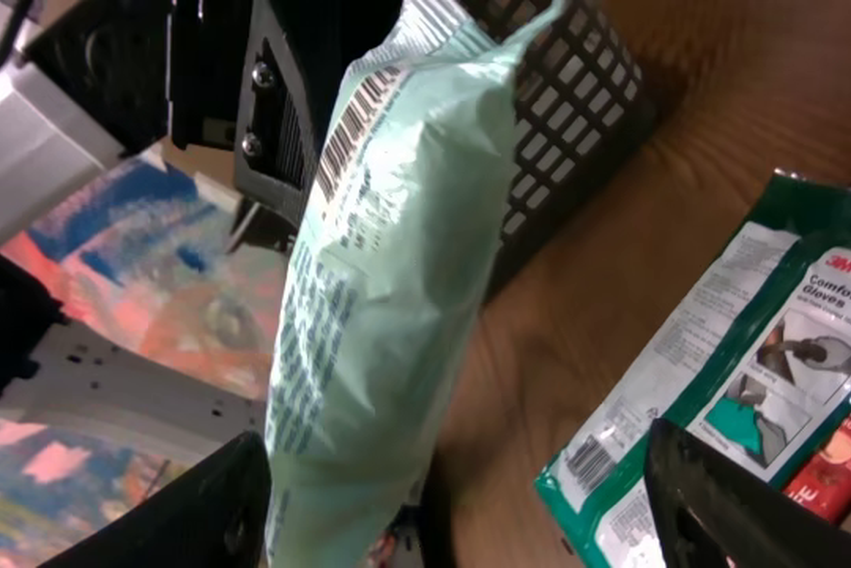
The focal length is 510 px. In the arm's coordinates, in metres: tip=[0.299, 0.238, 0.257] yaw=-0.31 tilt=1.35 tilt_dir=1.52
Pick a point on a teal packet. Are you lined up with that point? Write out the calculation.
Teal packet: pixel (820, 297)
Where the gripper would land if lowered vertically: below the image
Gap right in the image: about 0.053 m
Gap up in the image: about 0.165 m
Image right, in the arm's axes = (cos(yaw), sin(yaw)) = (cos(-0.31), sin(-0.31)) = (0.952, -0.305)
Image up, in the arm's axes = (-sin(yaw), cos(yaw)) = (0.305, 0.952)
Move = gap right * image right + gap up * image up = 0.053 * (0.952, -0.305) + 0.165 * (0.305, 0.952) = (0.101, 0.141) m
Target = tip + move = (0.299, 0.238) + (0.101, 0.141) = (0.400, 0.379) m
Length of the move = sqrt(0.101^2 + 0.141^2) = 0.173 m
Lined up (within 0.02 m)? 0.173 >= 0.02, so no
